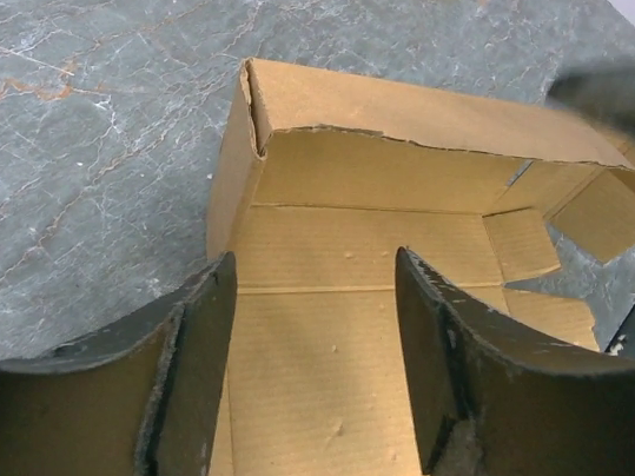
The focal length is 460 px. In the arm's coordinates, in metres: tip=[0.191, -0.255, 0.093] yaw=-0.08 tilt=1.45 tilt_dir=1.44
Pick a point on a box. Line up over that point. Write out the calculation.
Box: at (299, 389)
Spot straight below the gripper: (256, 337)
Gap right in the image ≈ 0.022 m
Gap up in the image ≈ -0.021 m
Image right, in the arm's axes = (cos(yaw), sin(yaw)) = (cos(-0.08), sin(-0.08)) = (0.997, -0.080)
Image up, in the arm's axes = (-sin(yaw), cos(yaw)) = (0.080, 0.997)
Move = gap right × image right + gap up × image up = 0.022 × (0.997, -0.080) + (-0.021) × (0.080, 0.997) = (0.020, -0.023) m
New position = tip + move = (0.191, -0.255) + (0.020, -0.023) = (0.211, -0.278) m
Distance to move = √(0.020² + (-0.023)²) = 0.030 m
Lined up before moving (within 0.02 m)? 0.030 ≥ 0.02, so no
